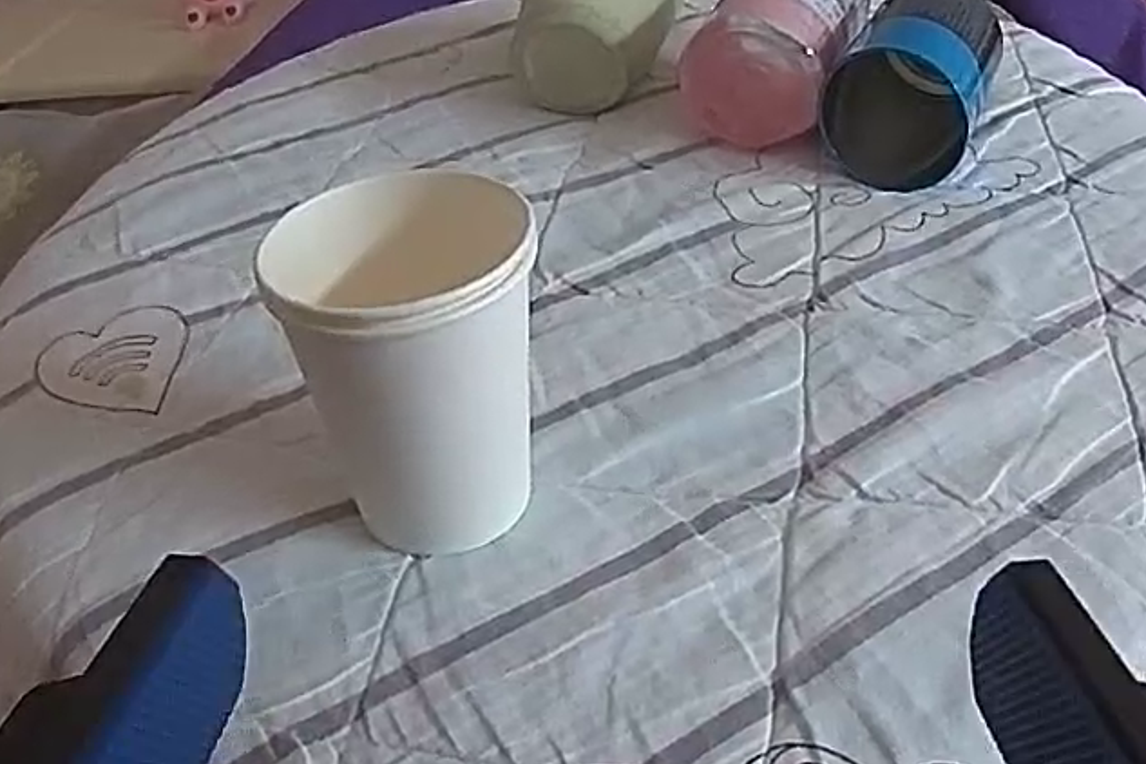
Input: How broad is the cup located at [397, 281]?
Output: 58 mm
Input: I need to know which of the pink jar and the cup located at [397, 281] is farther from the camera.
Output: the pink jar
